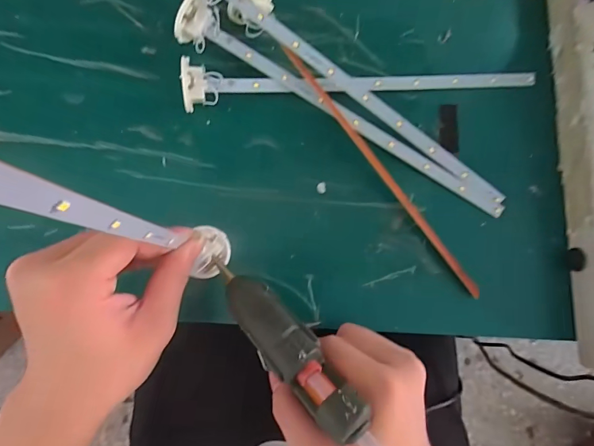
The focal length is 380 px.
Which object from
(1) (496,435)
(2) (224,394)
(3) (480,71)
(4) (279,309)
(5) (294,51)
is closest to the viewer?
(4) (279,309)

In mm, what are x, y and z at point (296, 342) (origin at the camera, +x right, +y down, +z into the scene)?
(0, 63, 199)

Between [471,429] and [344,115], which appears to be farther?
[471,429]

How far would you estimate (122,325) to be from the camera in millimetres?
195

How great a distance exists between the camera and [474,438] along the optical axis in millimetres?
990

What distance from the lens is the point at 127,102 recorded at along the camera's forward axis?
0.309 metres

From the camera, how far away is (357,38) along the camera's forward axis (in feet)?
1.074

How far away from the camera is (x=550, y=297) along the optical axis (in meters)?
0.305

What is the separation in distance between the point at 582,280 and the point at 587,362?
0.197 feet

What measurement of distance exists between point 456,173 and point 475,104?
69 mm

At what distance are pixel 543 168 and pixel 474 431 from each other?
0.933 metres

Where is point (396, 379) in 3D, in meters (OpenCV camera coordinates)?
(0.054, 0.085, 0.208)

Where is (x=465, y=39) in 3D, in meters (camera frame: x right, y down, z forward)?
(0.146, -0.159, 0.330)

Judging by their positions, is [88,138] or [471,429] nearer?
[88,138]

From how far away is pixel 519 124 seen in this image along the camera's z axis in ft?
1.063

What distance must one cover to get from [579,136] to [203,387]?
39.5 centimetres

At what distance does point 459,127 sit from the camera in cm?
31.9

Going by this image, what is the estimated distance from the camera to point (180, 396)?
37.5 cm

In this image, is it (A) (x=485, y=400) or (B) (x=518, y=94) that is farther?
(A) (x=485, y=400)

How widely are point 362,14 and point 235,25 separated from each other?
0.112 metres

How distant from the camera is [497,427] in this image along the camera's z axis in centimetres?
99.8

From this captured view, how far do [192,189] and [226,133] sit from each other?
0.054m

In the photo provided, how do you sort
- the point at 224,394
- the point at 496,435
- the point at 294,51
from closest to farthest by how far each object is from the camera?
1. the point at 294,51
2. the point at 224,394
3. the point at 496,435
